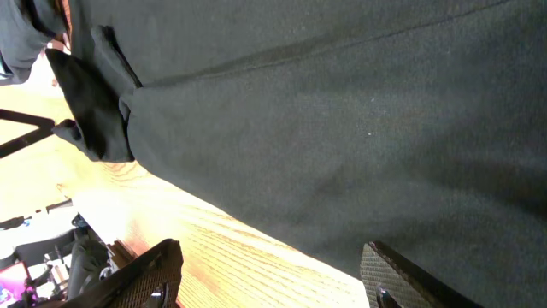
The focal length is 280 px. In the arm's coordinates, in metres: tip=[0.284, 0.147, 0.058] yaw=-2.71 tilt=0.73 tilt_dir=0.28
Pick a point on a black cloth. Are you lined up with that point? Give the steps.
Black cloth: pixel (340, 115)
Where the gripper would land if lowered vertically: (360, 187)
Error right in the picture ≈ -0.015 m
Error up in the picture ≈ 0.036 m
Picture right, in the arm's axes = (cos(yaw), sin(yaw)) = (cos(-2.71), sin(-2.71)) = (-0.908, -0.418)
Picture up, in the arm's axes = (-sin(yaw), cos(yaw)) = (0.418, -0.908)
Move = error right * picture right + error up * picture up = -0.015 * (-0.908, -0.418) + 0.036 * (0.418, -0.908) = (0.029, -0.026) m
New position = tip + move = (0.284, 0.147) + (0.029, -0.026) = (0.313, 0.121) m
Length of the move = sqrt(0.029^2 + (-0.026)^2) = 0.039 m
Lined up (within 0.02 m)? 0.039 >= 0.02, so no
